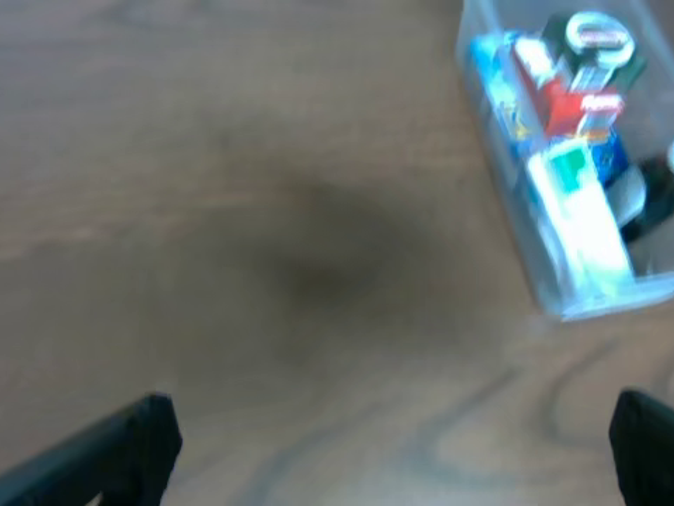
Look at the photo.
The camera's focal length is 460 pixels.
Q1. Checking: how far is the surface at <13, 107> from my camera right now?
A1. Approx. 44.0 cm

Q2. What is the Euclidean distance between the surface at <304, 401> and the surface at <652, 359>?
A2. Approx. 26.6 cm

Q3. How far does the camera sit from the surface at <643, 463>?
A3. Approx. 7.8 cm

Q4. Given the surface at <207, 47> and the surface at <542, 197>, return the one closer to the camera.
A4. The surface at <542, 197>

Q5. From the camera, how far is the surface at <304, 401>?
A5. Approx. 32.7 cm

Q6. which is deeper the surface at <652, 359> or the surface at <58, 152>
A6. The surface at <58, 152>

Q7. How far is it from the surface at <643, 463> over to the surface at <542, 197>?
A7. Approx. 27.3 cm

